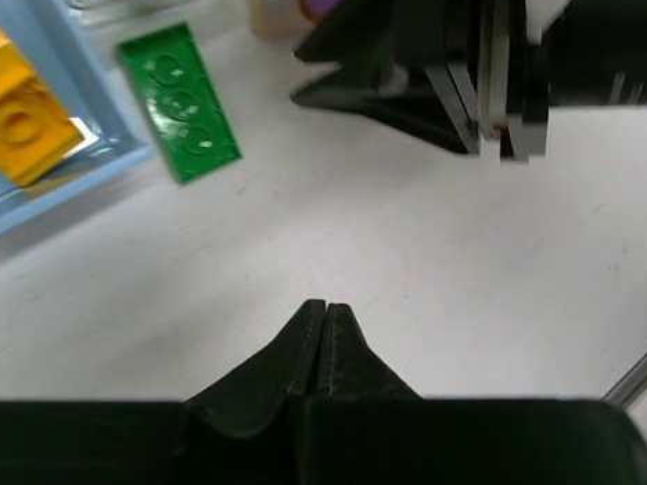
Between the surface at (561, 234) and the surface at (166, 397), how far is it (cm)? 28.4cm
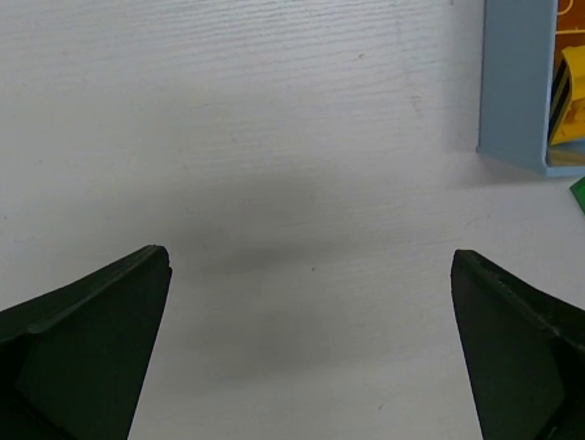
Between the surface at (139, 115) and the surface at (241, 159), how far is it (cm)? 5.8cm
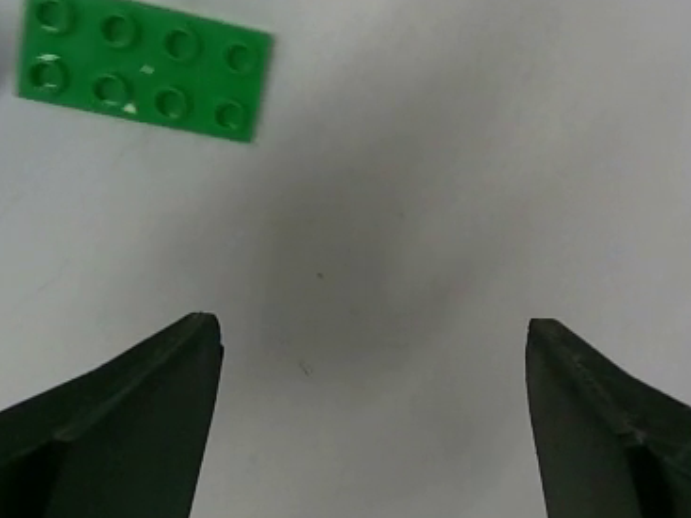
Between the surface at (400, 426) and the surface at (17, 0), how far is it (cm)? 18.1cm
